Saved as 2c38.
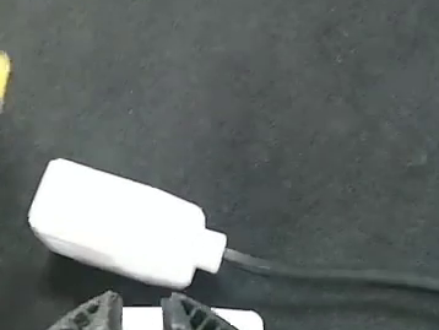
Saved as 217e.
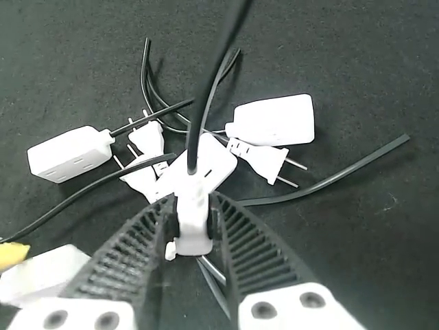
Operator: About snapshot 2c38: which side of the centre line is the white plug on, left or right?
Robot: Left.
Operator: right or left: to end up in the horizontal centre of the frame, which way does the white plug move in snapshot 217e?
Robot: Right.
